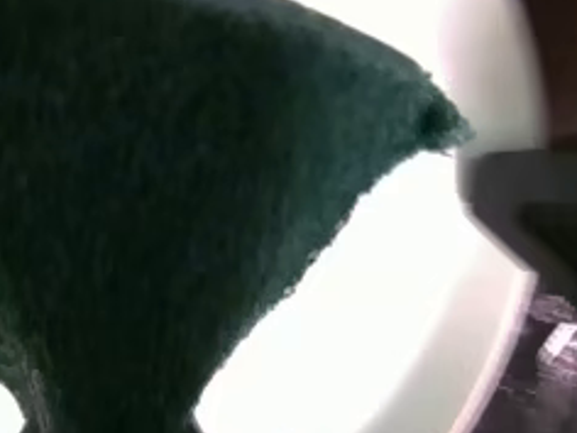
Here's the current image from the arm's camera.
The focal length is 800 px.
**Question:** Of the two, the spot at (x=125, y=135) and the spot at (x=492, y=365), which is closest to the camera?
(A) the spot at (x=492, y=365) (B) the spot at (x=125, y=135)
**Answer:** (B)

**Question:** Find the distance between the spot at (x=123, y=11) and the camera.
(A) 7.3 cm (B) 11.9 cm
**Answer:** (A)

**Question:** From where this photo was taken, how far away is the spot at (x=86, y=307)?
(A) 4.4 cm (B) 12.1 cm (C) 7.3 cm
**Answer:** (C)

